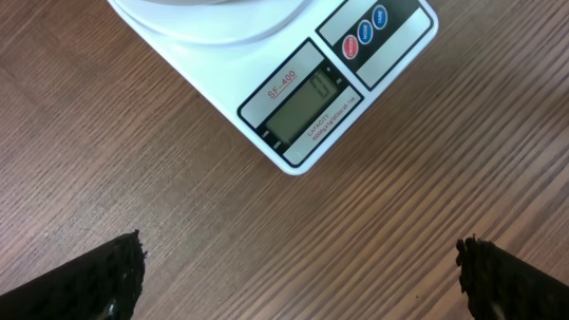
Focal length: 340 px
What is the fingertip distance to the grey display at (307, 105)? About 0.140 m
